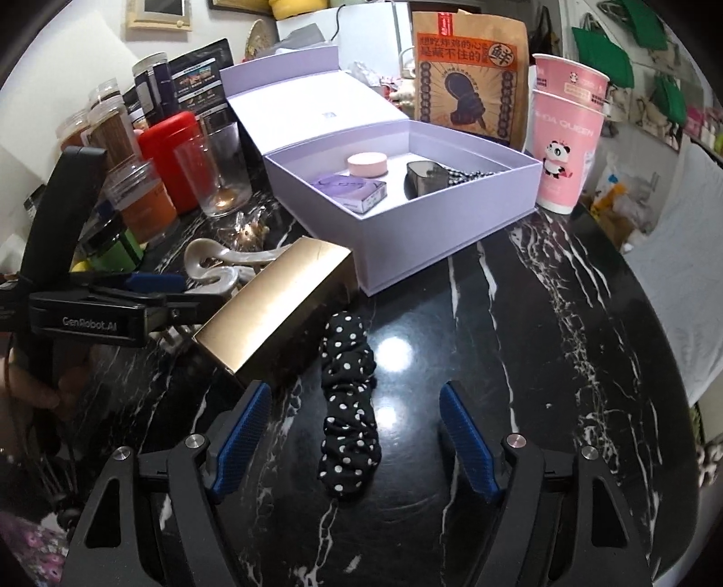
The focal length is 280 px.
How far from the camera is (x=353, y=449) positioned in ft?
0.338

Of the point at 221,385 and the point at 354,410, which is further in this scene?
the point at 221,385

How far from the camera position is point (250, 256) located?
0.186 metres

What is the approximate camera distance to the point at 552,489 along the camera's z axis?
0.056 metres

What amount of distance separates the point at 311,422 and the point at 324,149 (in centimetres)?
31.9

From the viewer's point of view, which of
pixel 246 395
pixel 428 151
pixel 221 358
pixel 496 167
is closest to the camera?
pixel 246 395

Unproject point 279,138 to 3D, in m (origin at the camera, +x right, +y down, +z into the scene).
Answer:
(-0.096, -0.216, 0.296)

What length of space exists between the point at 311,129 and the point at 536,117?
0.275 m

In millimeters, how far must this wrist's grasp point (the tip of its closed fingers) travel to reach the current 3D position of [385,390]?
23

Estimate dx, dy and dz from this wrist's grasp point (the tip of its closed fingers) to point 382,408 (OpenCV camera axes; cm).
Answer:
(1.2, 1.6, 0.9)

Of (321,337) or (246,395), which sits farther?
(321,337)

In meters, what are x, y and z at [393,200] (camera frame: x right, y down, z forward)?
(0.039, -0.113, 0.273)

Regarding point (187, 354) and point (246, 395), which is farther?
point (187, 354)

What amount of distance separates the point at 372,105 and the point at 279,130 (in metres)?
0.149

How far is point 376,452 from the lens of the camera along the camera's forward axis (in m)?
0.111

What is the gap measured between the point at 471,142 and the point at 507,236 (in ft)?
0.476

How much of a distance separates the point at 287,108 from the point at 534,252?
375 millimetres

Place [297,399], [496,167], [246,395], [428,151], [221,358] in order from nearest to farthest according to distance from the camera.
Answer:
1. [246,395]
2. [221,358]
3. [297,399]
4. [496,167]
5. [428,151]

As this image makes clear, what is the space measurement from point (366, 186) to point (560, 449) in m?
0.276

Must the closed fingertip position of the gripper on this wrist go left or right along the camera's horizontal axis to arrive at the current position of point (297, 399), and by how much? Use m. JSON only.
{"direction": "left", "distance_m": 0.034}

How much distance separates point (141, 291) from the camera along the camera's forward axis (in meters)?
0.188

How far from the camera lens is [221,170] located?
0.896 ft

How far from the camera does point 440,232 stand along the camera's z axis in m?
0.188

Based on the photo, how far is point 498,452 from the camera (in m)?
0.068

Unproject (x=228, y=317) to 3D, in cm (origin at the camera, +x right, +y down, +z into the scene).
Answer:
(-7.0, 0.5, 14.2)

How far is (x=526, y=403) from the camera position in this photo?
0.412ft

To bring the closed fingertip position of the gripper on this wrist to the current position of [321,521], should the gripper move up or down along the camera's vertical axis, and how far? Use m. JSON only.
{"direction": "down", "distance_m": 0.063}
